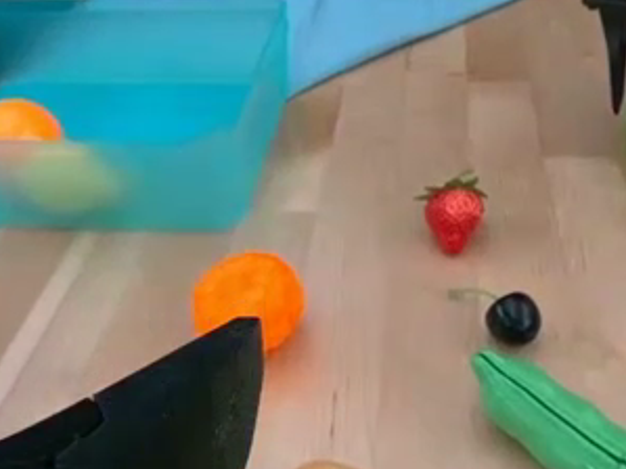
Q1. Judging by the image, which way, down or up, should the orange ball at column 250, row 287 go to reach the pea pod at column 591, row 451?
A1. down

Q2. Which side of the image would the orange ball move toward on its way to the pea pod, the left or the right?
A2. right

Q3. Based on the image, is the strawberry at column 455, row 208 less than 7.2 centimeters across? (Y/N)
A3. Y.

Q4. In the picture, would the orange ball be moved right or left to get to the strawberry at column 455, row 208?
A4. right

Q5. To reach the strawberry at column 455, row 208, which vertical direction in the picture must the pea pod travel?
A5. up

